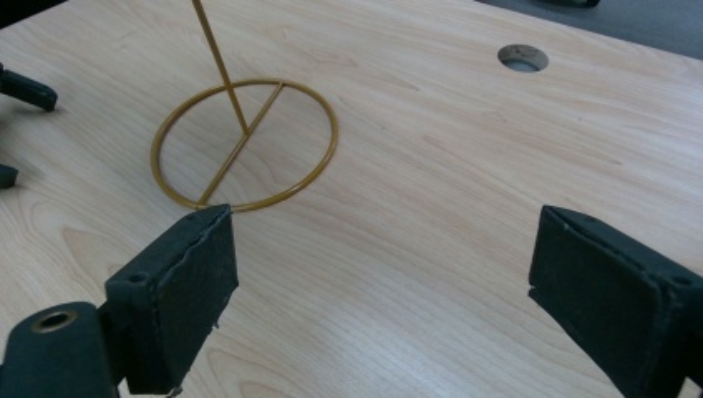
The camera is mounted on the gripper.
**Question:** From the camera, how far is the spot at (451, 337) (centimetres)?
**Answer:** 20.6 cm.

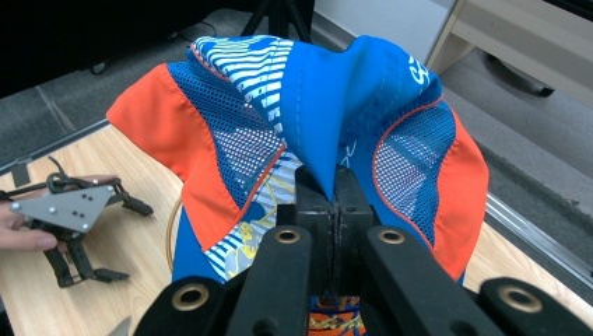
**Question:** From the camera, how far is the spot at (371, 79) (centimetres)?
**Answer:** 10.6 cm.

